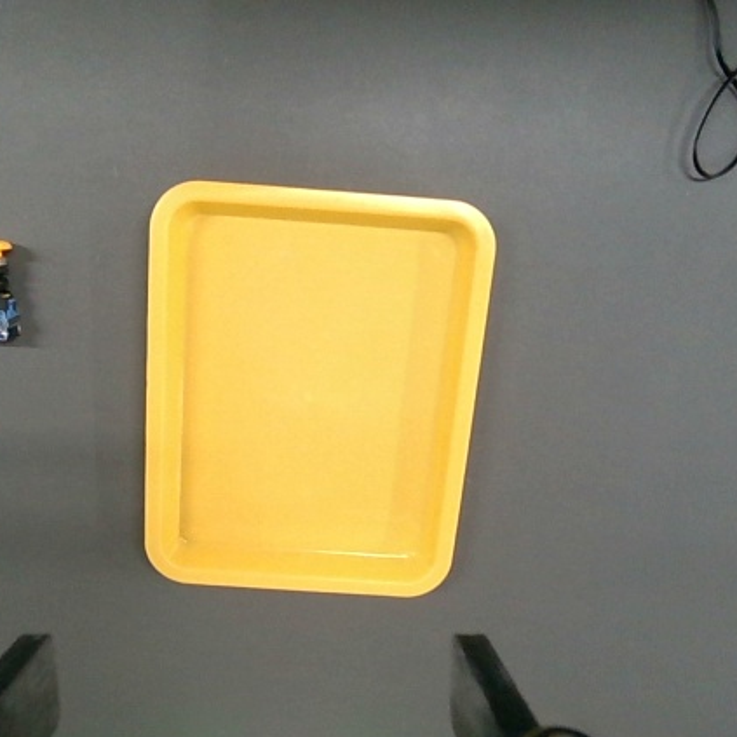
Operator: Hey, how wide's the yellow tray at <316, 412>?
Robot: 0.268 m
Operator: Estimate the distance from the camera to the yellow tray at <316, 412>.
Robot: 0.577 m
